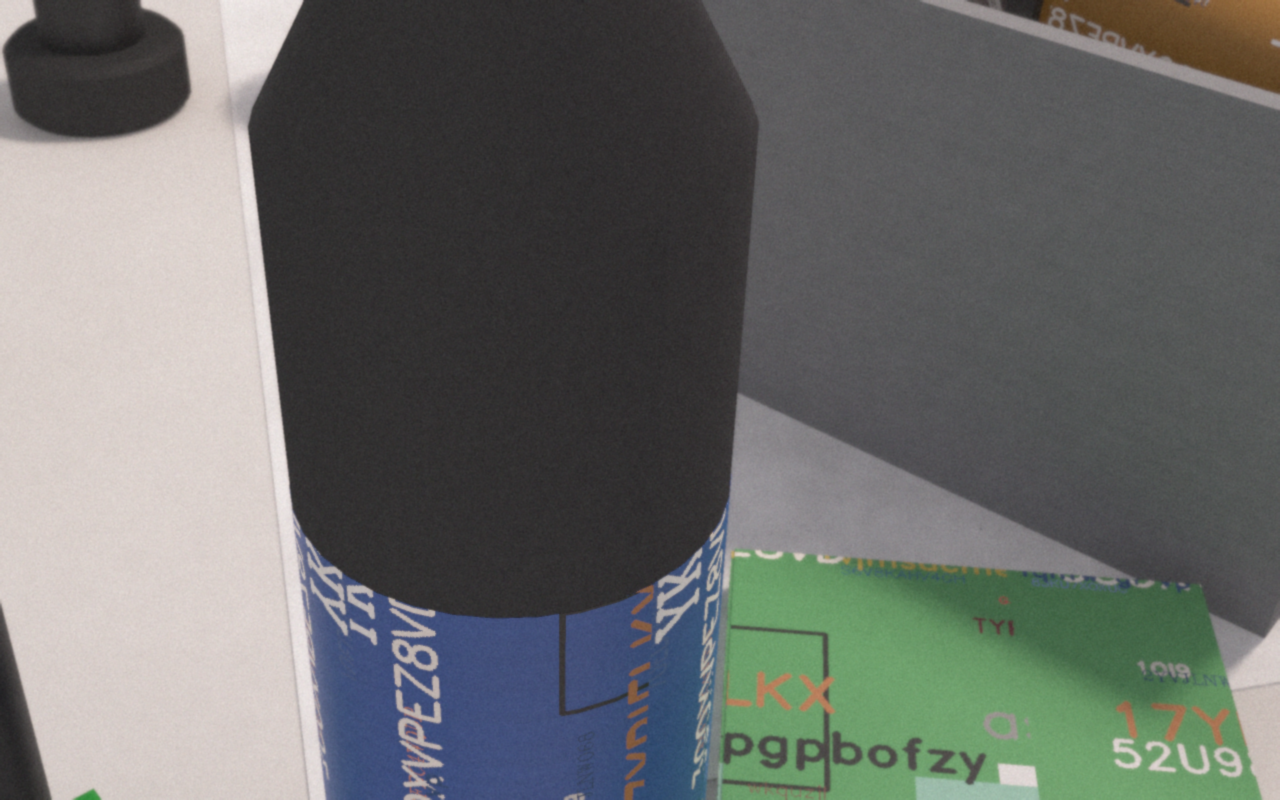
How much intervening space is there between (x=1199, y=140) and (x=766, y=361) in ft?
0.627

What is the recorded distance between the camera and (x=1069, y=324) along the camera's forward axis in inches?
20.43

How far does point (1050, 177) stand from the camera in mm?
500

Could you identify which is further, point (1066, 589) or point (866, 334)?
point (866, 334)

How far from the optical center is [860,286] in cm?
56.5

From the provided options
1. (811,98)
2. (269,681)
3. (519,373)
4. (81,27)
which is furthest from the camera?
(81,27)

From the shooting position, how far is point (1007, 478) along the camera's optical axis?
562 millimetres

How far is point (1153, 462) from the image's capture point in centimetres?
52.2

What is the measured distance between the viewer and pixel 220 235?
2.332ft

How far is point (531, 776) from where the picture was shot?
323 millimetres

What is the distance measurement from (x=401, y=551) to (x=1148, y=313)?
28.8cm

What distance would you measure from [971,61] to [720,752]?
217mm

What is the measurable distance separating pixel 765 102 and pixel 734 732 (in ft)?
0.701

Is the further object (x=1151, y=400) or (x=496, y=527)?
(x=1151, y=400)

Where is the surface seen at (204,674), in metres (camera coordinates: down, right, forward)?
(0.083, -0.131, 0.500)

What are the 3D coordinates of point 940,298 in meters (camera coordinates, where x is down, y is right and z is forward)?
(-0.033, 0.099, 0.546)

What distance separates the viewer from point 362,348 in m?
0.271

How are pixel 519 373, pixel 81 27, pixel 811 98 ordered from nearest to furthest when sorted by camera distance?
pixel 519 373 → pixel 811 98 → pixel 81 27

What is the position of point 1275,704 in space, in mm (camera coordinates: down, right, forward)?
(92, 193, 504)

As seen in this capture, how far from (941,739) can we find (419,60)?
284mm

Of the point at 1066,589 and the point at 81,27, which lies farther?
the point at 81,27

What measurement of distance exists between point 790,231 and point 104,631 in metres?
0.260

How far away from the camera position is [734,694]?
0.476 meters
